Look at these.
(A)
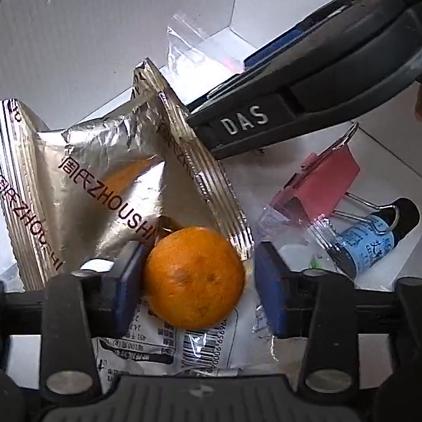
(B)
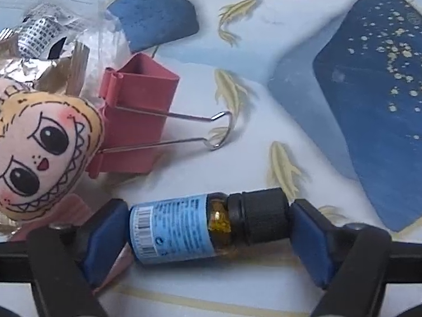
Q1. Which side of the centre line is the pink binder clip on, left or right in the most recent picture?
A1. Left

